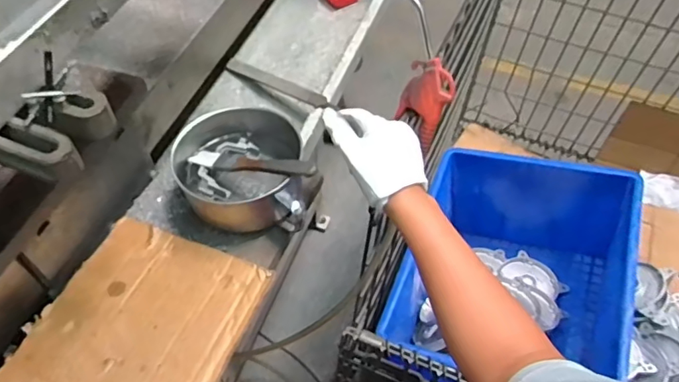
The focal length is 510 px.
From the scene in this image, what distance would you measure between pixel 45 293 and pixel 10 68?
30.9cm

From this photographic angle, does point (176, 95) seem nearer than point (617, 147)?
Yes

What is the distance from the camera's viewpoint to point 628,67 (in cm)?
138.9

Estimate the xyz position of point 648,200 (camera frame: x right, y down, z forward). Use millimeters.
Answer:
(930, 33, 1578)

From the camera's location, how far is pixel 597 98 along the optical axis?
1507 millimetres

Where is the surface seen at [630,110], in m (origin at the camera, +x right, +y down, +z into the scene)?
(0.816, -0.221, 1.491)

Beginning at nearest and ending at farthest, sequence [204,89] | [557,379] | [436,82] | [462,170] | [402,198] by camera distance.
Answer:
[557,379] → [402,198] → [436,82] → [204,89] → [462,170]

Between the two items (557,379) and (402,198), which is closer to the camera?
(557,379)

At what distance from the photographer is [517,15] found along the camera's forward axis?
1392mm

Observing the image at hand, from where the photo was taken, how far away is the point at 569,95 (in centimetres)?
153.5

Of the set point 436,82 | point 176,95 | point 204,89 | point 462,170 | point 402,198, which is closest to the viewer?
point 402,198

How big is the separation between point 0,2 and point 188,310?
318mm

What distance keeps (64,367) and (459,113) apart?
1.377 meters

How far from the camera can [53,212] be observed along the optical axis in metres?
0.530

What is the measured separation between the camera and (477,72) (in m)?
1.583

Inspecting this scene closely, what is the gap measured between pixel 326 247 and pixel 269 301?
276 millimetres

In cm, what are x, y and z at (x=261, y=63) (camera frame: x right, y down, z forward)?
(-13.7, -21.8, 90.7)

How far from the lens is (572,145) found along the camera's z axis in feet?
5.372

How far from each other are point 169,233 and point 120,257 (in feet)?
0.203

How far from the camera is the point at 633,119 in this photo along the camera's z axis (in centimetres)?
150.8

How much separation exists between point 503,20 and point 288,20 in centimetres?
70.6

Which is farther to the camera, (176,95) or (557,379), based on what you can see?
(176,95)

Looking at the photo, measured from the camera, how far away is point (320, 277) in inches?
58.41
